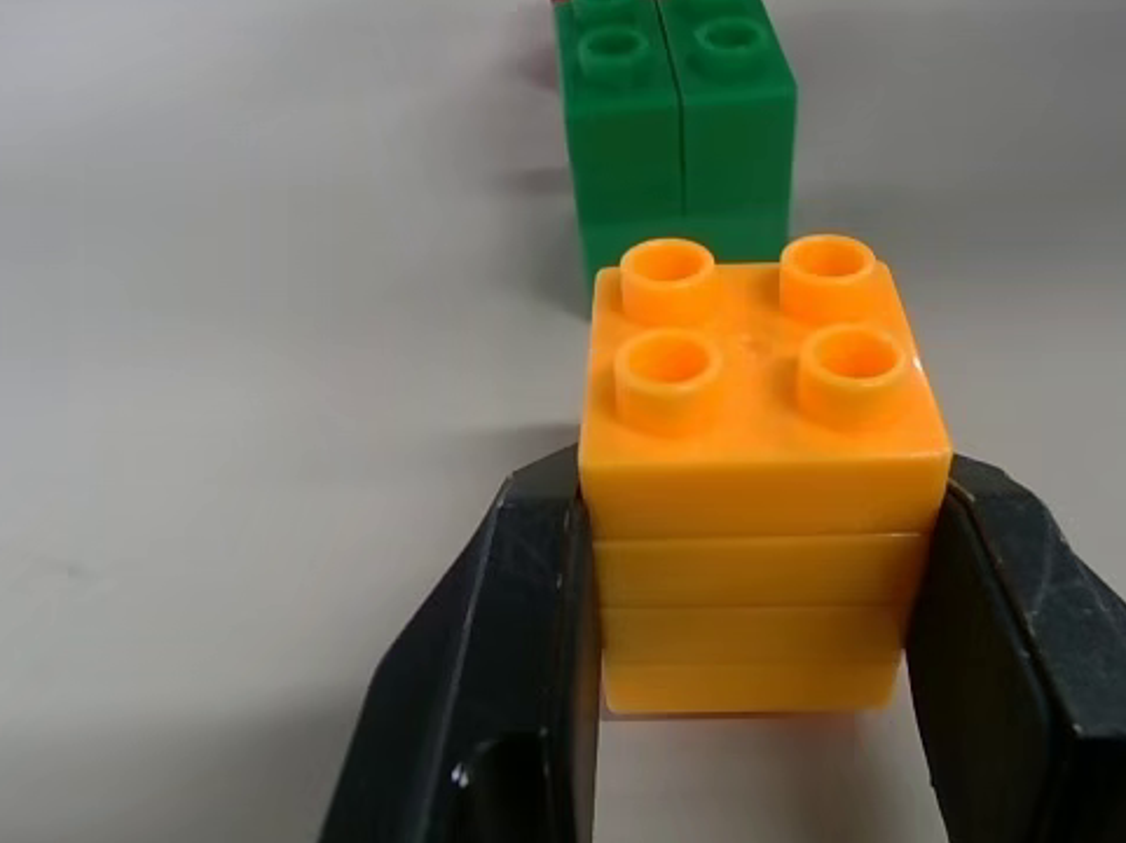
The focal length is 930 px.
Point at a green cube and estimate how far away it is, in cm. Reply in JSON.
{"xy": [623, 120], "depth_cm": 11.9}
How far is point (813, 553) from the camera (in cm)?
8.4
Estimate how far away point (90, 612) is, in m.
0.110
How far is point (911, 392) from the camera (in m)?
0.083
